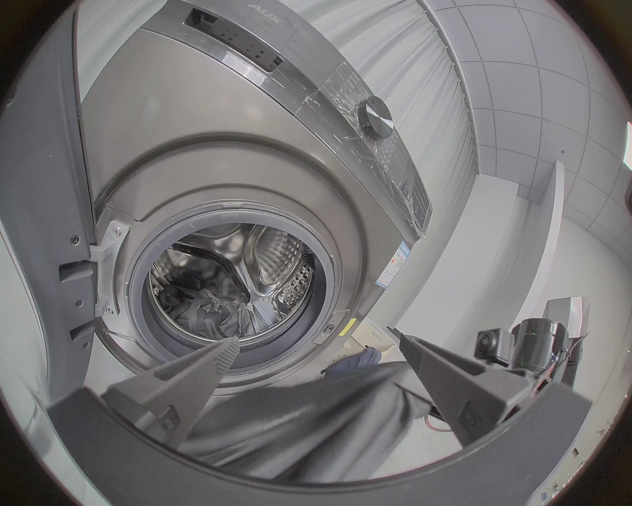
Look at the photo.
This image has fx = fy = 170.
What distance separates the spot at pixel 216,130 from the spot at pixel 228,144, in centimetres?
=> 2.0 cm
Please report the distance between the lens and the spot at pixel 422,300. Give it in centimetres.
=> 210.7 cm
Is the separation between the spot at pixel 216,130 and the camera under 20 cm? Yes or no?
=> Yes
